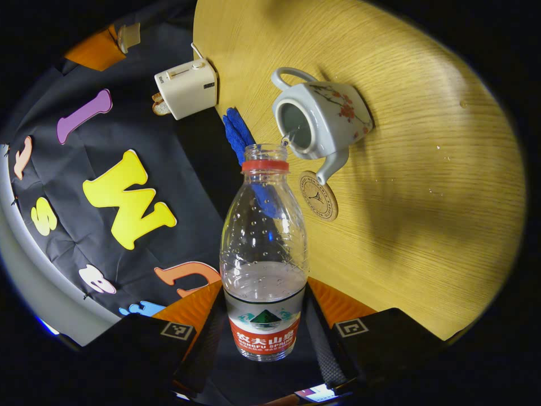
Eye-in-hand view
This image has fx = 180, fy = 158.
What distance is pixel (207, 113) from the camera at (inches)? Close to 21.5 inches.
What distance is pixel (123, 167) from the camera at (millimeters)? I'd say 471 millimeters.
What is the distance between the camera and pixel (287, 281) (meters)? The camera is 0.093 meters from pixel (287, 281).
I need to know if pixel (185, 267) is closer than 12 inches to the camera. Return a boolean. false
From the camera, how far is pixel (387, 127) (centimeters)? Roughly 11.0 centimeters.
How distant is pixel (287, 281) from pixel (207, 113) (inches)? They're about 26.0 inches apart.
